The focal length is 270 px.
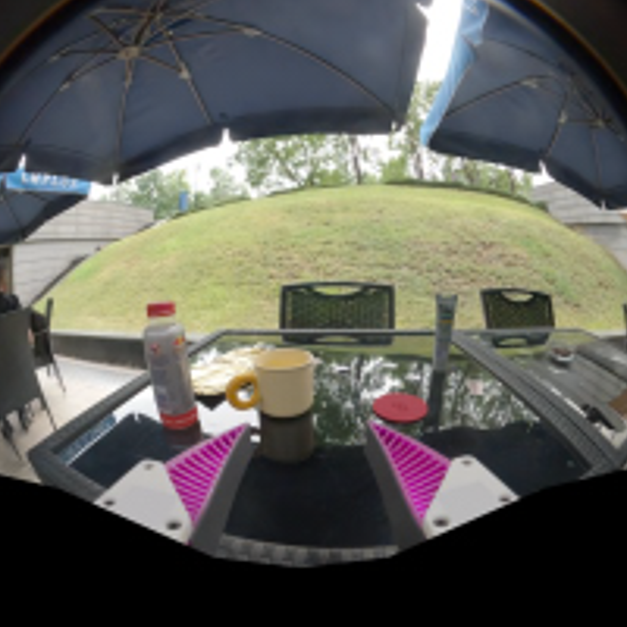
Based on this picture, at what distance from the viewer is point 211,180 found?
16.831 ft

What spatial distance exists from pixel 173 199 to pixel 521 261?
711.6cm

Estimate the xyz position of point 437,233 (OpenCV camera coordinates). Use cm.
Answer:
(206.3, -132.9, 409.4)

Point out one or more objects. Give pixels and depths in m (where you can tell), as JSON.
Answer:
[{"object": "clear plastic bottle", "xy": [170, 368]}, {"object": "yellow mug", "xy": [277, 380], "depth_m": 0.359}, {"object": "glass table", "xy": [531, 402]}, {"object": "small red dish", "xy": [402, 409], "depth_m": 0.390}]

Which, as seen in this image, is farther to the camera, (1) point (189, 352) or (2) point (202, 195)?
(2) point (202, 195)

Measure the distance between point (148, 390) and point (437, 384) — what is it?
55.4cm

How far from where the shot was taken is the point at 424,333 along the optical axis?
0.842m

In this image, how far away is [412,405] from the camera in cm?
39.6

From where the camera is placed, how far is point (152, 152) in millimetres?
1744

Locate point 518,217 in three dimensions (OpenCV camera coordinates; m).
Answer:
(4.439, -2.068, 4.325)

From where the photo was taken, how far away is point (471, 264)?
356.5cm

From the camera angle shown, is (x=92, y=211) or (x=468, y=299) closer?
(x=468, y=299)

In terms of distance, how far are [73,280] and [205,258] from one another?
3.862m

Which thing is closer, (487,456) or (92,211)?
(487,456)

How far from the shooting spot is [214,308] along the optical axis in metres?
3.395

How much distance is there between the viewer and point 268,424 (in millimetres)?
362

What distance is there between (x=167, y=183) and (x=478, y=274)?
6496 millimetres

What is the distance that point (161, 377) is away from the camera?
0.311 metres
